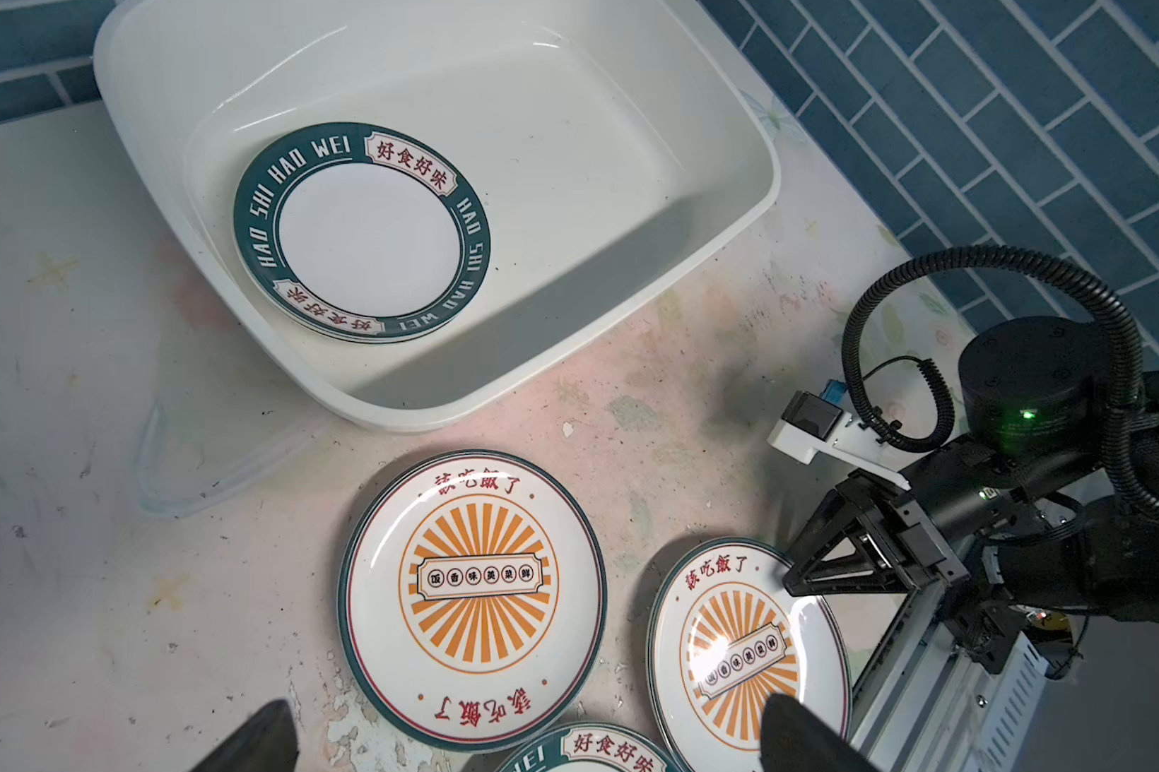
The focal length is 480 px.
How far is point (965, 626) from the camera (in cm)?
43.4
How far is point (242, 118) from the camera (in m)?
0.363
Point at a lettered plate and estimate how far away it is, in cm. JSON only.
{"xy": [471, 600], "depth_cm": 32.5}
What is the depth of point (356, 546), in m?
0.303
